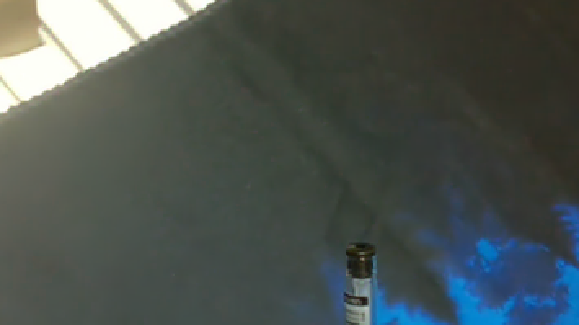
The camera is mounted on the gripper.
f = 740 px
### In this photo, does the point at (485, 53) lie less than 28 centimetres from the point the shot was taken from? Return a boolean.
false

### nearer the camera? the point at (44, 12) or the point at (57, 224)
the point at (57, 224)

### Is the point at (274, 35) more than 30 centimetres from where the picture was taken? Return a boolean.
true

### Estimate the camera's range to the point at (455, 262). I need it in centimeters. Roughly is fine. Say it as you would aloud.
forty-seven centimetres

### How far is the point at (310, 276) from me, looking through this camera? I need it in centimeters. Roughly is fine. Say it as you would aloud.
forty-three centimetres

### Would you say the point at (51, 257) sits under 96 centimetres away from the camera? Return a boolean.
true

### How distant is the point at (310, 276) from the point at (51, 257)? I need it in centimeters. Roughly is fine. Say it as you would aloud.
fifteen centimetres

